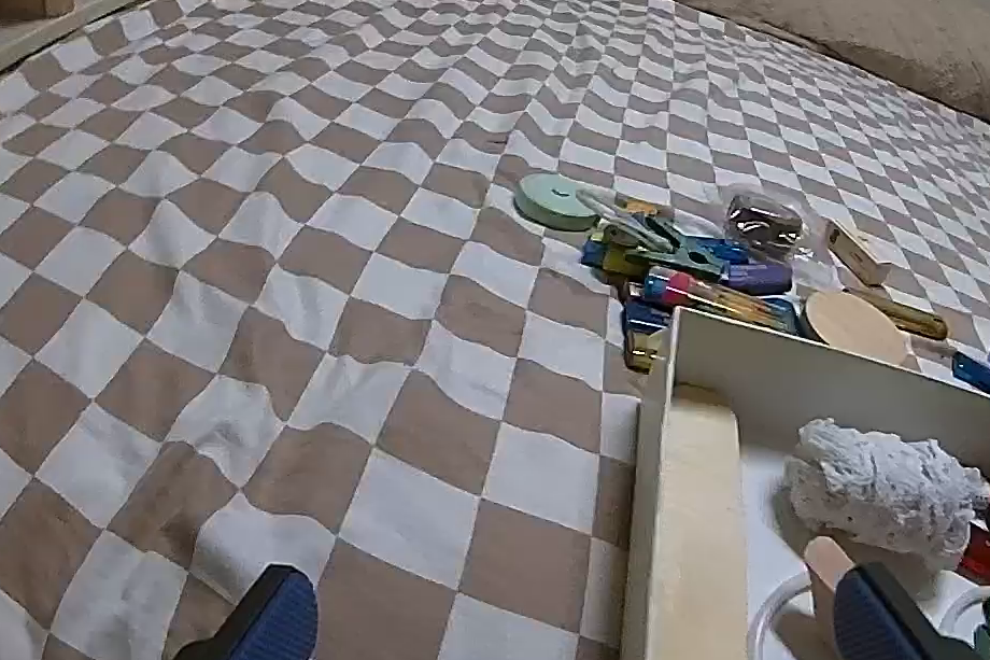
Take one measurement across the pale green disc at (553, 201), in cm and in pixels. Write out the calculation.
Physical size ≈ 5.3 cm
Edge pixels: (517, 185), (596, 221)
Apparent size = sqrt((596 - 517)^2 + (221 - 185)^2) = 87 px
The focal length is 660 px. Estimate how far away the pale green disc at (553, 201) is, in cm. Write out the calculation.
Depth = focal length * physical size / apparent size = 660 * 5.3 / 87 = 40.2 cm
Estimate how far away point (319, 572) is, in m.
0.19
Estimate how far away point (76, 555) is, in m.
0.16
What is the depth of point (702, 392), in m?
0.27
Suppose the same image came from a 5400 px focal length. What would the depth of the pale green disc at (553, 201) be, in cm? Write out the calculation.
Depth = focal length * physical size / apparent size = 5400 * 5.3 / 87 = 329.0 cm
